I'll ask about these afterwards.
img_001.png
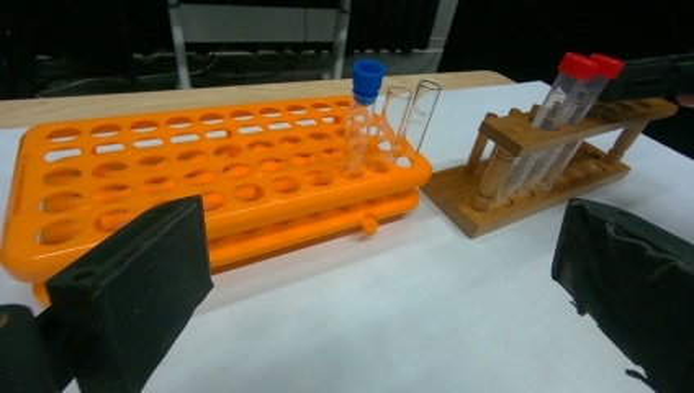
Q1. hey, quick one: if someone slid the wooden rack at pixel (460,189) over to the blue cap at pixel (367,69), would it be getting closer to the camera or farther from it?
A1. closer

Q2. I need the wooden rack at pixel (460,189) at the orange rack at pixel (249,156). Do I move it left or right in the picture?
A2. left

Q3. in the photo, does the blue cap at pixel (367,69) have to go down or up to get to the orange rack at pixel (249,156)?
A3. down

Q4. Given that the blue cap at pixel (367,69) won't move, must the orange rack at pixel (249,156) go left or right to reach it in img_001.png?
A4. right

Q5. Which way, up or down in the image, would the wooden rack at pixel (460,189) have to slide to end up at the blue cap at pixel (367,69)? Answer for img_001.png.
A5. up

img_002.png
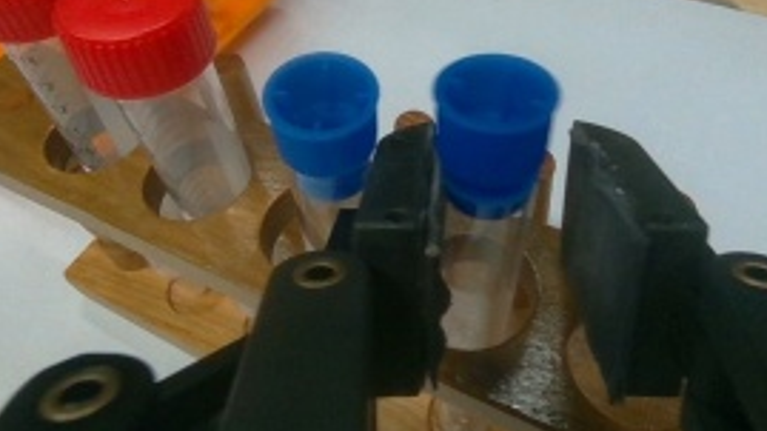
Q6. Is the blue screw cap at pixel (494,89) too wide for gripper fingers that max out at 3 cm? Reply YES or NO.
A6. NO

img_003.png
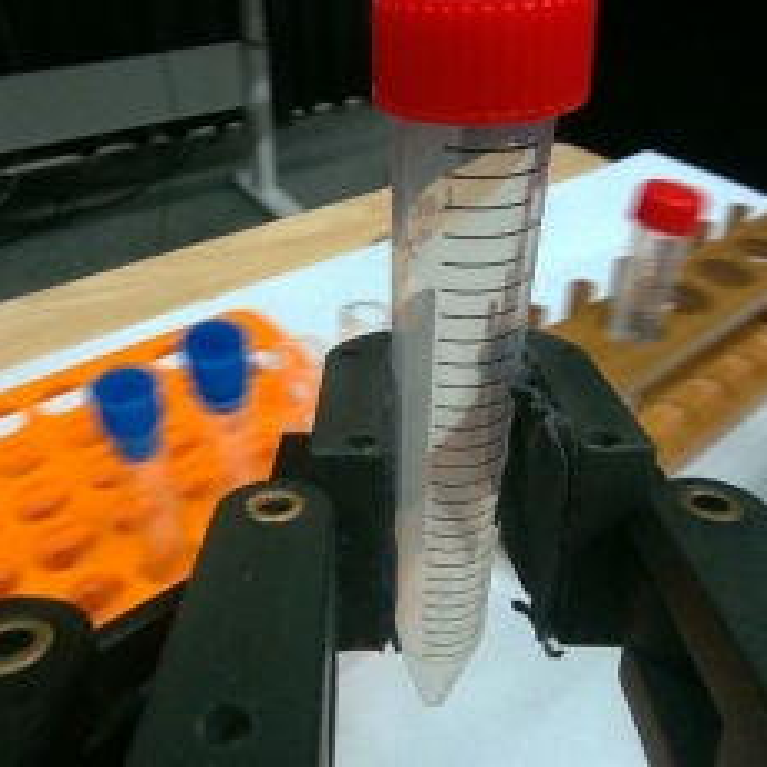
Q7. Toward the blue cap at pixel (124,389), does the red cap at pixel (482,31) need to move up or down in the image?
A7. down

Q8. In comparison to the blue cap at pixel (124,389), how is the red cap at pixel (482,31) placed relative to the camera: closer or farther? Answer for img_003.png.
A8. closer

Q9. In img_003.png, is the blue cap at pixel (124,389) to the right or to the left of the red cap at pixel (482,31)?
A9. left

